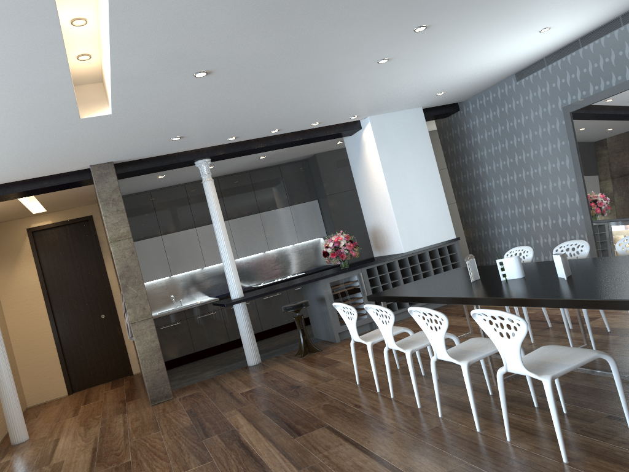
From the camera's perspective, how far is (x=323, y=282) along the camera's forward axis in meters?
7.52

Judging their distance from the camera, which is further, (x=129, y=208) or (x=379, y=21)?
(x=129, y=208)

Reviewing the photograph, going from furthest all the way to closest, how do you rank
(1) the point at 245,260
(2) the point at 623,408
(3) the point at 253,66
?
1. (1) the point at 245,260
2. (3) the point at 253,66
3. (2) the point at 623,408

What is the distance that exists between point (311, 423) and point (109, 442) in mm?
2339

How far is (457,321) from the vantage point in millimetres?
6838

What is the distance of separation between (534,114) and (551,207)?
1302 mm

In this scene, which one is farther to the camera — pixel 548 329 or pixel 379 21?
pixel 548 329

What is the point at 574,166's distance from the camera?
693 cm

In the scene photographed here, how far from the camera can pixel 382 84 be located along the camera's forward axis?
6348mm

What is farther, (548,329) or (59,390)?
(59,390)

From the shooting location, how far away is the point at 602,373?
12.6 ft

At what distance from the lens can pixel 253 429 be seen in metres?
4.65

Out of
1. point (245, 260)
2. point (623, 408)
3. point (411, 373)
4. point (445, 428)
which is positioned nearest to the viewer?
point (623, 408)

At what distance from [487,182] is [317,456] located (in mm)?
6117

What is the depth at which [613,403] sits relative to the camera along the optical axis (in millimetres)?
3355

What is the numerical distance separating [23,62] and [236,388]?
4.18m

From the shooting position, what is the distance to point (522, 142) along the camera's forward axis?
7.78 meters

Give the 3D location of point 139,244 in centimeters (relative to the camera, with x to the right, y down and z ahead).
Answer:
(-298, 15, 926)

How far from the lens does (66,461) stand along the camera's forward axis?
5.15 meters

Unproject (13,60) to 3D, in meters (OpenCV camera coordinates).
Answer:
(-1.88, -1.10, 3.41)

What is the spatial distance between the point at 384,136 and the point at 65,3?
5.25m

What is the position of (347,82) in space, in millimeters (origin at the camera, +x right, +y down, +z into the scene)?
(360, -1656, 5862)

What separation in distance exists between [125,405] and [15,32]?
5.20 m
